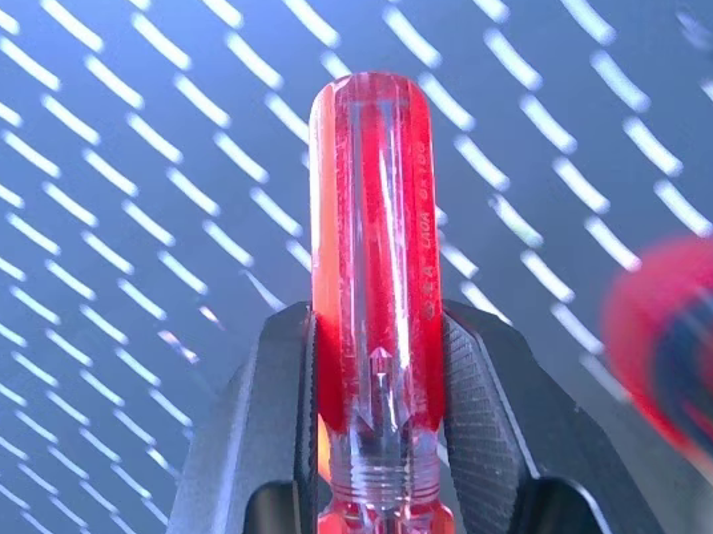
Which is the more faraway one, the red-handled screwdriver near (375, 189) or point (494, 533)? the red-handled screwdriver near (375, 189)
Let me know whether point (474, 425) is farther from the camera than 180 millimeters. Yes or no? no
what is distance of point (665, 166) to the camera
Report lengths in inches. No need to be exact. 6 inches
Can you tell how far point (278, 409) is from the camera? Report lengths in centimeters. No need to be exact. 7 centimeters
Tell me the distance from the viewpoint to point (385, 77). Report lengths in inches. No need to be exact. 4 inches
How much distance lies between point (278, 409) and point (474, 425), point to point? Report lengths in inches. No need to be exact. 1 inch
